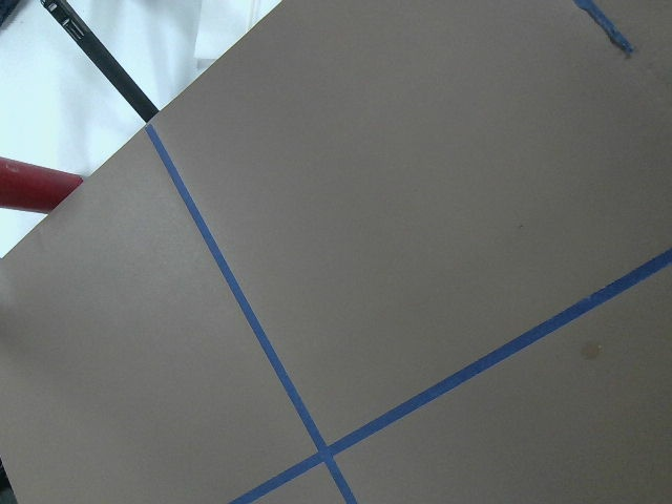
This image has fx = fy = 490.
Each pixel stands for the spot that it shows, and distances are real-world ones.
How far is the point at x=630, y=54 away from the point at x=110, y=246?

~54.1 cm

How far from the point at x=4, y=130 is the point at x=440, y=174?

~72.1 cm

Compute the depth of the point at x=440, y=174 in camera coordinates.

~43.2 cm

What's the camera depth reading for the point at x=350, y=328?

~45.5 cm

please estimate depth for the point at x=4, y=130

~77.5 cm

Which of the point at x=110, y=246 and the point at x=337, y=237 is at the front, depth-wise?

the point at x=337, y=237

